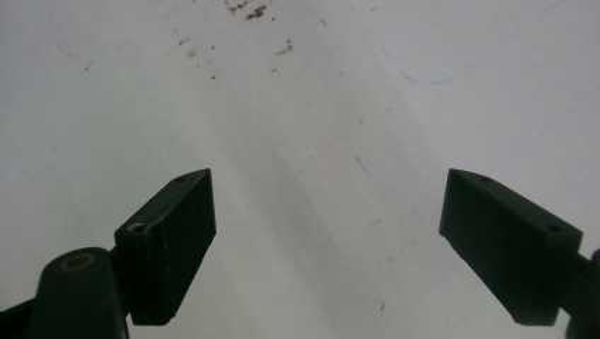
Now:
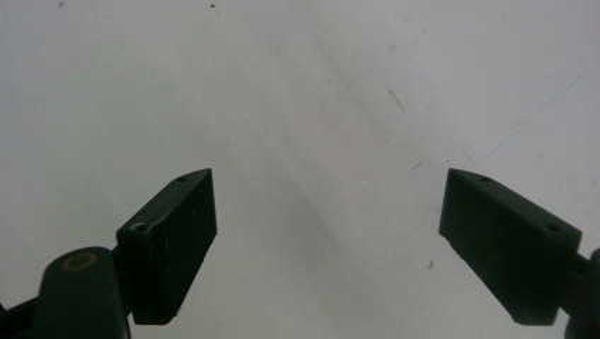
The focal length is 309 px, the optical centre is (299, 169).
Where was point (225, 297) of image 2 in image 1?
[204, 326]
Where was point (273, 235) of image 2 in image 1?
[249, 274]
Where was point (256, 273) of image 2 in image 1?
[232, 307]
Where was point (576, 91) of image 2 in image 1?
[509, 167]
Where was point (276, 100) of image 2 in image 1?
[260, 160]
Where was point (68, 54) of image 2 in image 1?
[87, 109]
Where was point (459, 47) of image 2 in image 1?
[415, 124]
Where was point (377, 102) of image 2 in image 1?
[344, 166]
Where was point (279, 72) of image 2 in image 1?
[264, 136]
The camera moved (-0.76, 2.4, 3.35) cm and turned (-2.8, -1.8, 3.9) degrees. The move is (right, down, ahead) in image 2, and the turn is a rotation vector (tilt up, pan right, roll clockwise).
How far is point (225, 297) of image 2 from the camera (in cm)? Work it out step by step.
In image 1: (204, 326)
Lens distortion: small
Without the rotation = (204, 326) rotated by (2.8, 1.8, -3.9) degrees = (227, 312)
Disparity in y = 312 - 297 = 15 px
Pixels from centre = 312 - 169 = 143 px
Depth = (focal length × move down - pixels from centre × move ahead) / disparity = (309 × 2.4 - 143 × 3.35) / 15 = (741.6 - 479.05) / 15 = 262.55 / 15 = 17.5 cm
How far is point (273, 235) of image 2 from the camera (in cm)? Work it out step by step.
In image 1: (249, 274)
Lens distortion: small
Without the rotation = (249, 274) rotated by (2.8, 1.8, -3.9) degrees = (266, 260)
Disparity in y = 260 - 235 = 25 px
Pixels from centre = 260 - 169 = 91 px
Depth = (focal length × move down - pixels from centre × move ahead) / disparity = (309 × 2.4 - 91 × 3.35) / 25 = (741.6 - 304.85) / 25 = 436.75 / 25 = 17.5 cm
